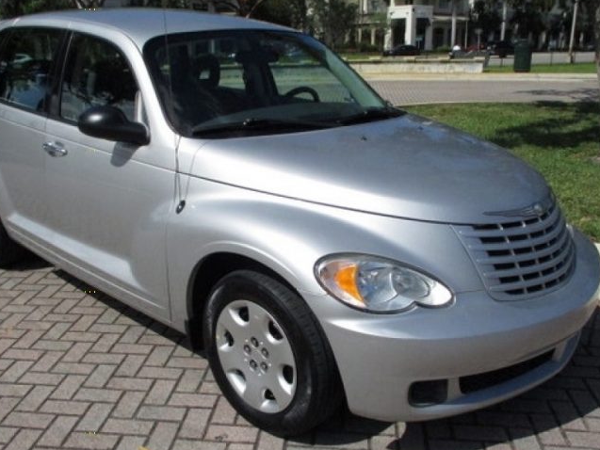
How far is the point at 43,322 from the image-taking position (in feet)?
14.4

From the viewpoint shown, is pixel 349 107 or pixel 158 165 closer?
pixel 158 165

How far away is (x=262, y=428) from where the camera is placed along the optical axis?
3102 mm

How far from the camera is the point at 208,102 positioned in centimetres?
358

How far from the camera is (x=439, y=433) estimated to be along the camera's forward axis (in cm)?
317

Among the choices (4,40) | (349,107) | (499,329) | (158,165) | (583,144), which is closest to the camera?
(499,329)

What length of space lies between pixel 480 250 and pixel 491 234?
10cm

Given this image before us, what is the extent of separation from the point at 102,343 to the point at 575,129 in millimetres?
9045

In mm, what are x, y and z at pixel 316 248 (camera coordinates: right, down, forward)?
(63, 92, 2732)

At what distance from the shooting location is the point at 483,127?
1110 centimetres

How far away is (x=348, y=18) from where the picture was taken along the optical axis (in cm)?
6330

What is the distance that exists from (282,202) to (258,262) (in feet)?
0.91

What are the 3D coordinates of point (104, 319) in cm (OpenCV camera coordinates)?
(-128, 62, 441)

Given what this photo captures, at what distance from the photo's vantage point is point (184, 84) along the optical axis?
3.60m

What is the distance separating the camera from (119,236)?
3.68 meters

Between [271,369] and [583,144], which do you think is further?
[583,144]

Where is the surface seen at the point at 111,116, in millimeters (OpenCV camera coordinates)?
(-939, -542, 3386)

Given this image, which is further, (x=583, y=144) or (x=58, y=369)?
(x=583, y=144)

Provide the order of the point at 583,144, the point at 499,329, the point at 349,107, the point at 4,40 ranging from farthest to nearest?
the point at 583,144 > the point at 4,40 > the point at 349,107 > the point at 499,329

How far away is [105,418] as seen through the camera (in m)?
3.27

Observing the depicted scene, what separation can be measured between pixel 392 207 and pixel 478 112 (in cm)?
1121

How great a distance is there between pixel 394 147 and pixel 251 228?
914 millimetres

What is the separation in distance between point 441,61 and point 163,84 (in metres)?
29.2
